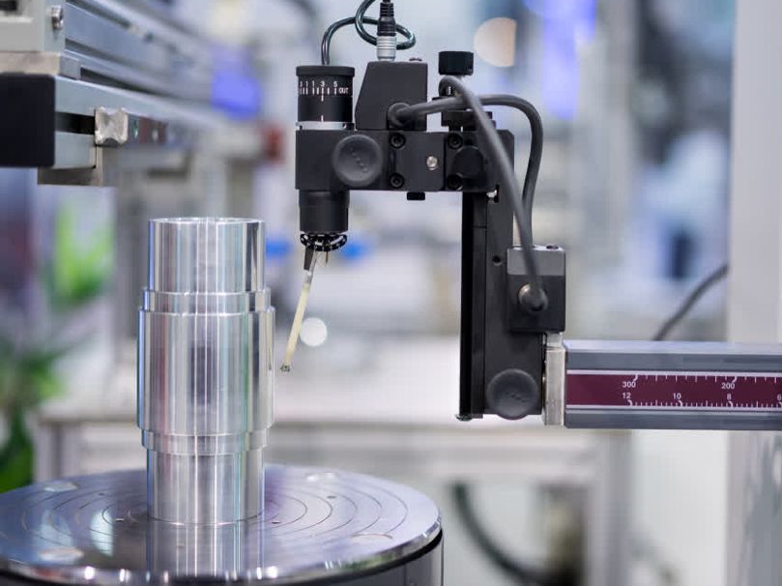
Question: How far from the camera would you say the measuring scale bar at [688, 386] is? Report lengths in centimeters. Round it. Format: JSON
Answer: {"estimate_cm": 167}

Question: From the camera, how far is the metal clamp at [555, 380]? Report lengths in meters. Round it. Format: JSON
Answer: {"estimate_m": 1.65}

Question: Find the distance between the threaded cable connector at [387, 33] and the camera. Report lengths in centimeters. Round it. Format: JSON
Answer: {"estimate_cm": 163}

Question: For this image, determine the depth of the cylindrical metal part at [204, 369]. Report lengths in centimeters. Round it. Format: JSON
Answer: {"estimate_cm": 152}

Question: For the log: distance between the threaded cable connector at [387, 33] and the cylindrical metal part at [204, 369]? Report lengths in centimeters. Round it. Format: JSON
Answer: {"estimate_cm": 39}

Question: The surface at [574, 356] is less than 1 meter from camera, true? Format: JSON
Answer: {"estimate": false}

